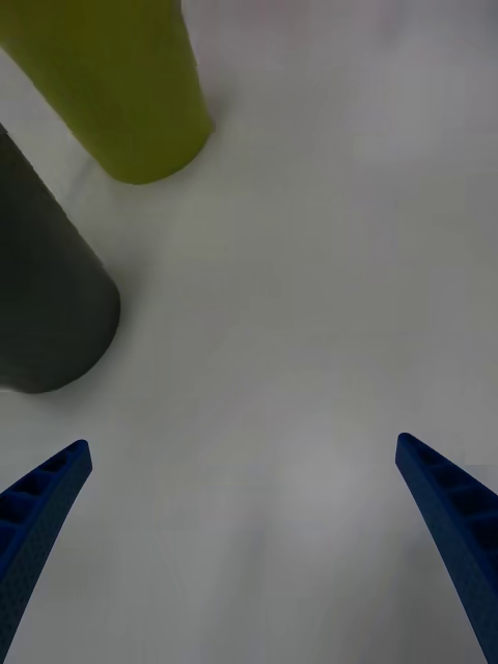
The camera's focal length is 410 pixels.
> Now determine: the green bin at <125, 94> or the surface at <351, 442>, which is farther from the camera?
green bin at <125, 94>
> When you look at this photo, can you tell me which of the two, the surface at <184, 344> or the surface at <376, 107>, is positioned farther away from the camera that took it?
surface at <376, 107>
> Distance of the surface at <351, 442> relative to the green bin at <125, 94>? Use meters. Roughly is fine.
0.39
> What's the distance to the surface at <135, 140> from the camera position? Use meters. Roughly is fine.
0.45
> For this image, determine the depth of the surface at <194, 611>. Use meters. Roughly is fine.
0.29
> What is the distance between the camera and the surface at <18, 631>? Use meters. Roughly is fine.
0.31
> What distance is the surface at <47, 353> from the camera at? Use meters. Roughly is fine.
0.35
